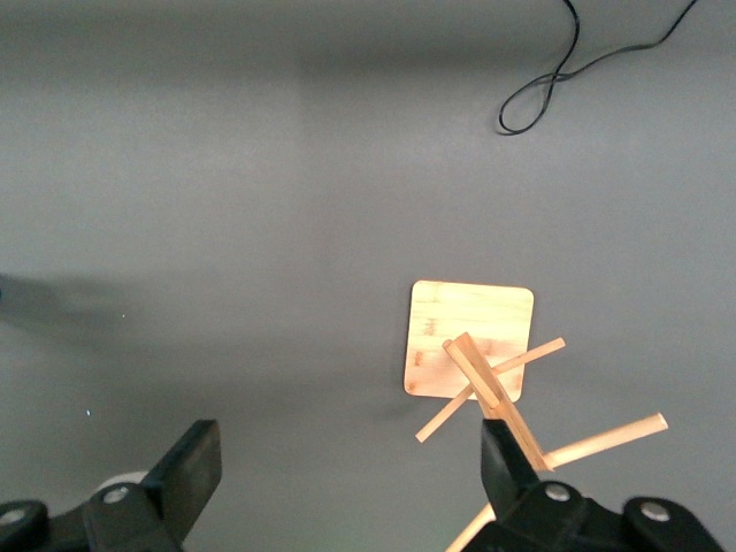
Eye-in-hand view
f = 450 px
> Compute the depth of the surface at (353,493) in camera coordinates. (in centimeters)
Close to 65.1 cm.
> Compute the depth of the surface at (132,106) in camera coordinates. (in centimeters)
Close to 57.6 cm.
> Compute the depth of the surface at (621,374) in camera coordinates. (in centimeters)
Close to 60.7 cm.
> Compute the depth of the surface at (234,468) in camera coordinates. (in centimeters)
Close to 65.1 cm.
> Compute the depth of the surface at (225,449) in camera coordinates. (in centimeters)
Close to 64.7 cm.
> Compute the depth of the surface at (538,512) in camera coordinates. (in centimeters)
Close to 9.8 cm.
